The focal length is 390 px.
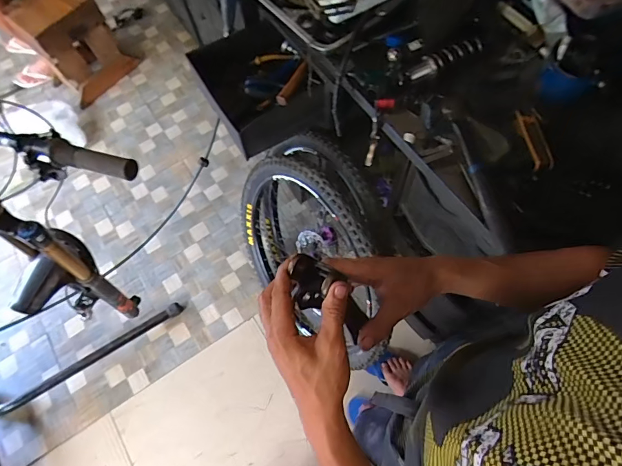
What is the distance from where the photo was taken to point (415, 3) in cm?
75.5

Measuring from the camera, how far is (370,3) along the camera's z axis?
74.4cm

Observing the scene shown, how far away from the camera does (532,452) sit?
0.726 feet

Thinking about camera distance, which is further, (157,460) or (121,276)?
(121,276)

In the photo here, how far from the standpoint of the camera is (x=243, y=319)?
1.483 meters

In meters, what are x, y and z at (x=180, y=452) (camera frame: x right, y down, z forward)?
(-0.439, 0.737, 1.310)

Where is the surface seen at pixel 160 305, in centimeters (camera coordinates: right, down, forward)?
(-58.5, 28.3, 151.5)

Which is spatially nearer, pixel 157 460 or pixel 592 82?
pixel 592 82

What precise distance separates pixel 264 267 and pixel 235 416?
530mm

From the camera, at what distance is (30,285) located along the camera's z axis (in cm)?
90.0

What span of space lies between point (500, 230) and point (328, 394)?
0.432m

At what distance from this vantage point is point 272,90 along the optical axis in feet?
3.455

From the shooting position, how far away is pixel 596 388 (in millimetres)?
221

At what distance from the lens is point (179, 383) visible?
1401 millimetres

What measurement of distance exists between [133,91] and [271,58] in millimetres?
1151

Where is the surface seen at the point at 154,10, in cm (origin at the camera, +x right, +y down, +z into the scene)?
(-92.3, -131.3, 230.6)

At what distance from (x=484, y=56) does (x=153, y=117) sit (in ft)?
5.243

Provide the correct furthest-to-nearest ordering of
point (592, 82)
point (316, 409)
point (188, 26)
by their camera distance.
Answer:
point (188, 26)
point (592, 82)
point (316, 409)

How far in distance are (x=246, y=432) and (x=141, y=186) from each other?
3.663ft

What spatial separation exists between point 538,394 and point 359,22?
0.741m

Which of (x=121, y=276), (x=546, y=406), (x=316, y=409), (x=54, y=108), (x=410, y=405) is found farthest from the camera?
(x=54, y=108)

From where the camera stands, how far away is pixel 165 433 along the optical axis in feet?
4.392

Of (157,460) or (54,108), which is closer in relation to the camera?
(157,460)
